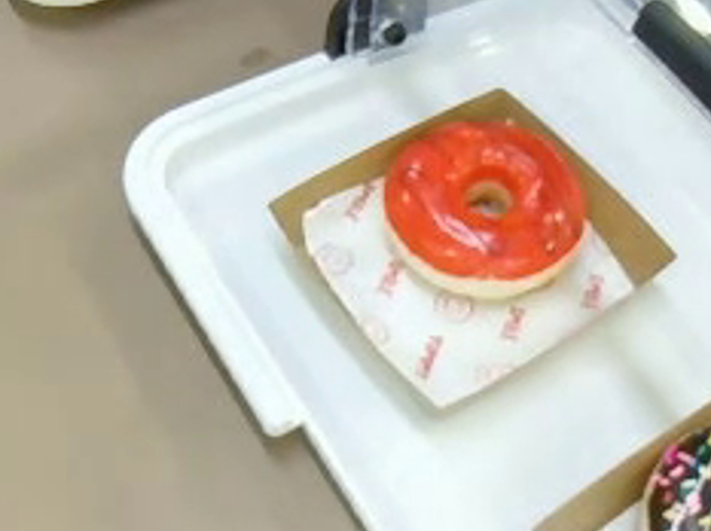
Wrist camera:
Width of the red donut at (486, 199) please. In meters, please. I'd put it at 0.091 m.
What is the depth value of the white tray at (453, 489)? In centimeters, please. Depth: 45.8 cm.
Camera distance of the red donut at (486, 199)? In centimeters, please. 50.0 cm, roughly.
